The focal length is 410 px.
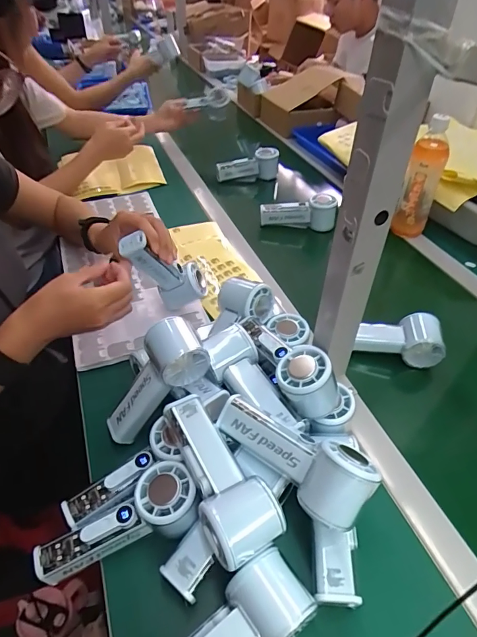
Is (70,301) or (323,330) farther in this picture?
(323,330)

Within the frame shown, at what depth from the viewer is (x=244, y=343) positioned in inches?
19.02

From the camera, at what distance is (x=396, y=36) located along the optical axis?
0.290m

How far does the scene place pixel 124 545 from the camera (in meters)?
0.386

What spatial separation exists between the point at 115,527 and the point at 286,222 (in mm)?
665

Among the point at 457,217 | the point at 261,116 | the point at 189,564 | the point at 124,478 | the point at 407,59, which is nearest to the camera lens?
the point at 407,59

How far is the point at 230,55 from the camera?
2065 millimetres

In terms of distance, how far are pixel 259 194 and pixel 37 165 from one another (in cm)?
57.4

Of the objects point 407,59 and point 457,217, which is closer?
point 407,59

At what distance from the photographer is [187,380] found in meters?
0.451

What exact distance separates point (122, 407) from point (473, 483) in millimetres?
701

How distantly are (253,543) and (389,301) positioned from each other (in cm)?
76.7

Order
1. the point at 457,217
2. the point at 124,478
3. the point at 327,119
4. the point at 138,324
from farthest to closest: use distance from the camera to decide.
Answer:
the point at 327,119
the point at 457,217
the point at 138,324
the point at 124,478

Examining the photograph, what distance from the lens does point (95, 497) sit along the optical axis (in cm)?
40.6

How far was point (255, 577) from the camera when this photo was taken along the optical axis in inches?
13.20

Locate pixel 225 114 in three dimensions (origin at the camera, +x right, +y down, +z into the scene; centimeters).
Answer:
(-3.7, -59.4, 120.4)

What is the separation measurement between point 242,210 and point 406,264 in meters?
0.461

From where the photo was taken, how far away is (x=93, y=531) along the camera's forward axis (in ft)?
1.227

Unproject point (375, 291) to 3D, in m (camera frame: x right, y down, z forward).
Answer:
(0.329, -0.066, 0.994)

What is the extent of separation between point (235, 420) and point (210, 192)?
809mm

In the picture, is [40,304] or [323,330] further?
[323,330]

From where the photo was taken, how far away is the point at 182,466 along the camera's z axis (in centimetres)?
40.3

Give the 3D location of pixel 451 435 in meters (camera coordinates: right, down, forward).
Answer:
(0.431, 0.236, 0.835)
